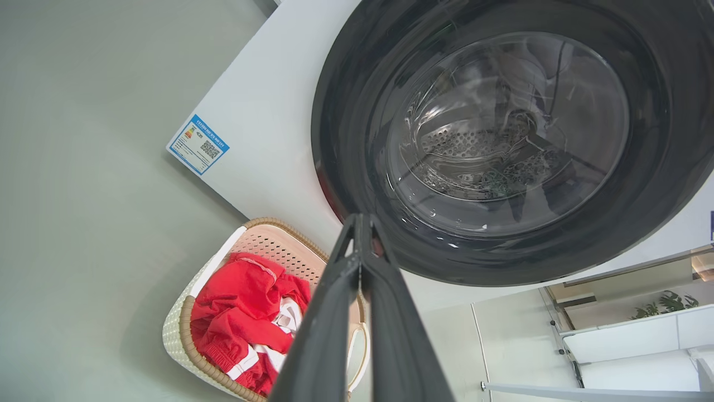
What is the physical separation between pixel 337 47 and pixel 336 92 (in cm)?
4.8

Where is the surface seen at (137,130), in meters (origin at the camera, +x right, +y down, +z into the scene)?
(-0.388, -0.146, 0.468)

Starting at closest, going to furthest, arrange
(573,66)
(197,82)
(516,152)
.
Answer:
(573,66), (516,152), (197,82)

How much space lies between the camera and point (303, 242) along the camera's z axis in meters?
0.47

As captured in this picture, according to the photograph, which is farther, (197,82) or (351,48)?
(197,82)

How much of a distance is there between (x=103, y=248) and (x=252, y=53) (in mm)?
342

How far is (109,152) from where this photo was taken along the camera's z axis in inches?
16.59

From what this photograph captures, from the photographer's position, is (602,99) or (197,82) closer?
(602,99)

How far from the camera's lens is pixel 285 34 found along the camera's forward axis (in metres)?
0.31

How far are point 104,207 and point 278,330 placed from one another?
12.78 inches

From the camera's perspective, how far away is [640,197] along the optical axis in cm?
33.4

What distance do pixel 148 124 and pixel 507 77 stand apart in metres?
0.59

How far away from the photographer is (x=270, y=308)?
1.437ft

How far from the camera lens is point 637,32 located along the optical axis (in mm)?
235

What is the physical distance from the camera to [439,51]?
0.976ft

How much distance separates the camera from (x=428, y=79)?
1.069ft

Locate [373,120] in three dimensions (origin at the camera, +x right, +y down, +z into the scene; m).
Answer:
(0.021, -0.120, 0.353)

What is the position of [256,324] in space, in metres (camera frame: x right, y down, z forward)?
(-0.153, 0.169, 0.414)

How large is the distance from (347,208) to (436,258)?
0.19 metres

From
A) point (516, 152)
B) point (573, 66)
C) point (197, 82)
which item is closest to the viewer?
point (573, 66)

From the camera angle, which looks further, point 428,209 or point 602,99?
point 428,209

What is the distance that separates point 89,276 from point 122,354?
4.50 inches

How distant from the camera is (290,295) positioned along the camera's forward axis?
0.50 m
